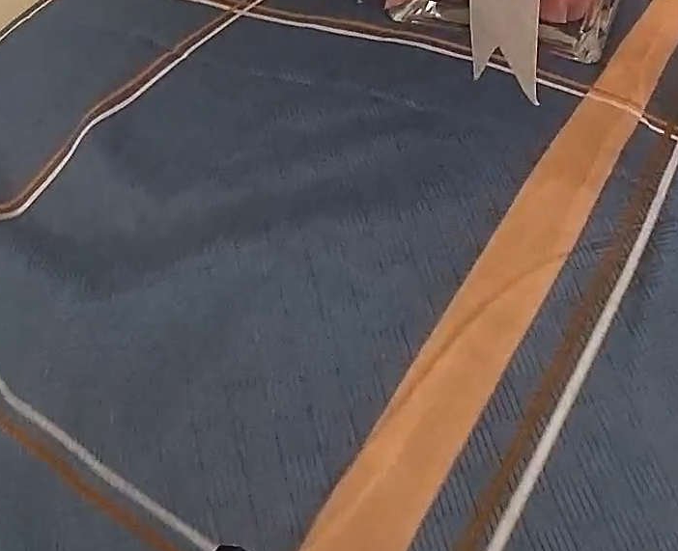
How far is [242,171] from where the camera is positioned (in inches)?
8.80

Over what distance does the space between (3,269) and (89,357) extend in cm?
7.1

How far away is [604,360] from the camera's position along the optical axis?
159 mm

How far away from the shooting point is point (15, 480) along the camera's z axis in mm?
162

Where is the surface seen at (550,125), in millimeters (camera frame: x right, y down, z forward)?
(80, -62, 220)

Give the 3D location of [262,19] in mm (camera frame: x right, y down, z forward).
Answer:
(-48, -137, 298)

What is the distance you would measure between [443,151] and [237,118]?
8.9cm

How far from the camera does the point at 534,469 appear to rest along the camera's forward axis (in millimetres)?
144

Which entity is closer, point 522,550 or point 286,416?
point 522,550

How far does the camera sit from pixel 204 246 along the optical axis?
20.3 centimetres

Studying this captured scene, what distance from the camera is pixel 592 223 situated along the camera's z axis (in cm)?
18.8

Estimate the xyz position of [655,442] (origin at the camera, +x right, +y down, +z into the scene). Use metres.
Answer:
(0.087, 0.045, 0.142)

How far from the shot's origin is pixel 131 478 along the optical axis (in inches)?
6.17

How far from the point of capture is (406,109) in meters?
0.234

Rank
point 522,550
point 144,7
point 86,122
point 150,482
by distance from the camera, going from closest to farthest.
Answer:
point 522,550, point 150,482, point 86,122, point 144,7

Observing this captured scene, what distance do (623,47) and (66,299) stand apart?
0.882 feet

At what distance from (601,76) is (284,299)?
0.173 meters

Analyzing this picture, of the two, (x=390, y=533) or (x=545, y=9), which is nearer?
(x=390, y=533)

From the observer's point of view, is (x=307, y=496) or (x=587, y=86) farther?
(x=587, y=86)

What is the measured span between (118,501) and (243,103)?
0.168m

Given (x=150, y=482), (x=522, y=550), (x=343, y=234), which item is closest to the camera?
(x=522, y=550)

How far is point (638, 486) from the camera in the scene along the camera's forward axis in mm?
136

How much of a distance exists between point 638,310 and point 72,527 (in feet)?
0.606
